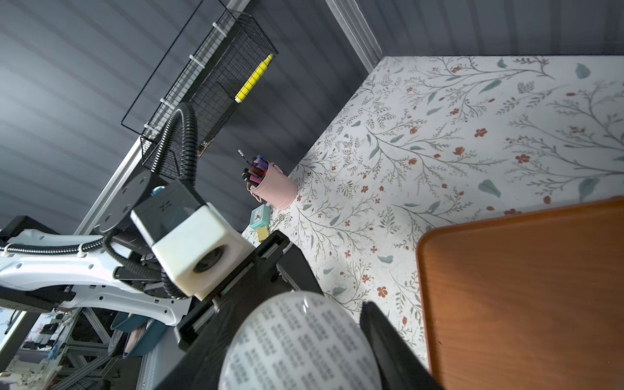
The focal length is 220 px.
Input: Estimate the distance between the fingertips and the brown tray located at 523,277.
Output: It measures 11.6 inches.
